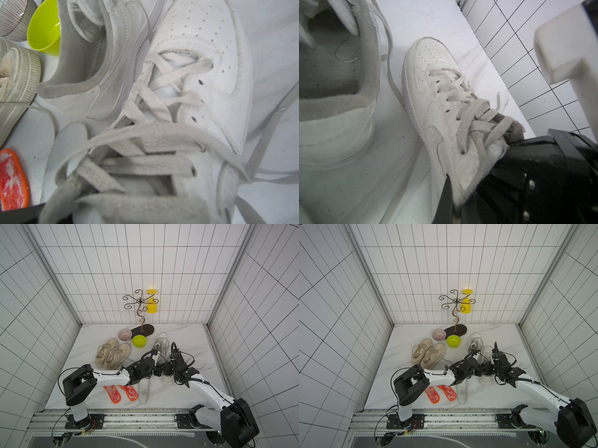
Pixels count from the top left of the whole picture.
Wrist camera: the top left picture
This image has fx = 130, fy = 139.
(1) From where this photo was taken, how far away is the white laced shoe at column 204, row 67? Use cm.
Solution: 9.0
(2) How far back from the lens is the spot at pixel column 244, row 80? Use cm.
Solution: 10.5
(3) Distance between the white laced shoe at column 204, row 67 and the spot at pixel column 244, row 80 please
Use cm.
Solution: 3.9
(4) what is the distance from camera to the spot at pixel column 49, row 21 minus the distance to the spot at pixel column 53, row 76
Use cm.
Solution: 11.5
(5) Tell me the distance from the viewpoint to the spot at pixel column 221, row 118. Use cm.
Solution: 8.6
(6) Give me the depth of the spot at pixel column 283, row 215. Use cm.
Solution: 14.6
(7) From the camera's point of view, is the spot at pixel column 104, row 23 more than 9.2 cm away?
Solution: Yes.
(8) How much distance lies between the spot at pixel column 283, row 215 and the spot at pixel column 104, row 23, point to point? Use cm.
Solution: 26.6
